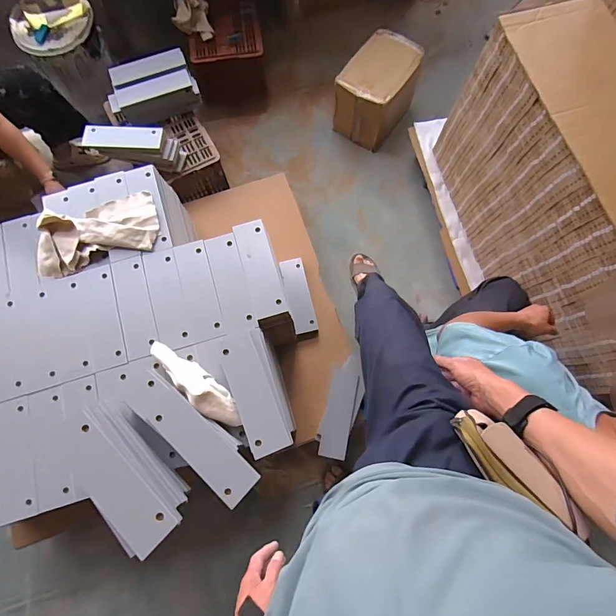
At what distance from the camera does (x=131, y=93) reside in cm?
130.8

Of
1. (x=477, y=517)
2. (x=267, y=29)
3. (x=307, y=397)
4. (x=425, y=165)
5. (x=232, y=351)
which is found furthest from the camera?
(x=267, y=29)

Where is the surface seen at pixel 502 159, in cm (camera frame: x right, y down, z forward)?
(55.7, -42.5, 107.4)

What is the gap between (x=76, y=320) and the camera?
3.049 ft

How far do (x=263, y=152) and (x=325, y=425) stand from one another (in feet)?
3.79

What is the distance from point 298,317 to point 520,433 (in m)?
0.85

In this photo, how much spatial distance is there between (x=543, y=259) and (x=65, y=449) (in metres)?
1.30

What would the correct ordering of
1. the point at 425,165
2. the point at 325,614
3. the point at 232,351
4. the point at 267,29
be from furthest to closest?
the point at 267,29, the point at 425,165, the point at 232,351, the point at 325,614

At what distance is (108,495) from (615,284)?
109.2 centimetres

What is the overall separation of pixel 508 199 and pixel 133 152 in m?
1.20

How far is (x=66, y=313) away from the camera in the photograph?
3.073ft

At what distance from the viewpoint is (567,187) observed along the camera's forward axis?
2.919ft

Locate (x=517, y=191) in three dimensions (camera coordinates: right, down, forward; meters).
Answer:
(0.591, -0.329, 1.057)

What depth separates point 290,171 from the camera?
1630 millimetres

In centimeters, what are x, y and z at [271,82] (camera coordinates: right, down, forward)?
(-16.2, -100.3, 167.1)

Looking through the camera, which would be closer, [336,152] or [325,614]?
[325,614]

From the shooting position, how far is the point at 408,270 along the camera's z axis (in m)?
1.46

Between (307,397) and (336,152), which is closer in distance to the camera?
(307,397)

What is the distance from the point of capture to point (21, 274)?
105.8 centimetres

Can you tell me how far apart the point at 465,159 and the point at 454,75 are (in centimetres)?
80.1

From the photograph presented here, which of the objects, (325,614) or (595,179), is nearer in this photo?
(325,614)

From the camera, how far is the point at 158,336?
925 mm

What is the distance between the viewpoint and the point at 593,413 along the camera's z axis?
58.0 cm
